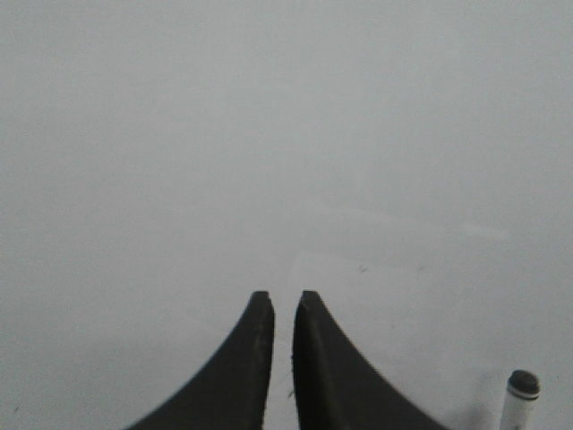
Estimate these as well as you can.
How far is the black-capped marker near 522,394 from the tool's pointing line, up or down, in the wrist camera image?
Answer:
Down by 104 mm.
How far from the camera would you say the black-capped marker near 522,394 is?
Answer:
230 mm.
In this wrist-cam shot, is the black-capped marker near 522,394 on the left or the right side of the fingers?
Answer:
Right.
